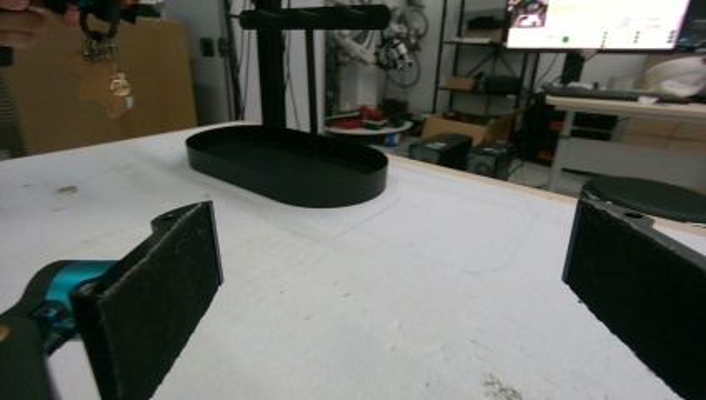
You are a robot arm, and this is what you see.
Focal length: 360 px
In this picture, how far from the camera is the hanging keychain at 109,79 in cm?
30.6 centimeters
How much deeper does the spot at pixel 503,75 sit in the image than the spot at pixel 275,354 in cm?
262.8 centimeters
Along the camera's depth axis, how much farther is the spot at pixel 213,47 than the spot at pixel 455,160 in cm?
39.4 centimeters
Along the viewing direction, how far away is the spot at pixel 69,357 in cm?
19.2 centimeters
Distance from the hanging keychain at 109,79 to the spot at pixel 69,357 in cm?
22.6 centimeters
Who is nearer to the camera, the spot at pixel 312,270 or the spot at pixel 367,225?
the spot at pixel 312,270
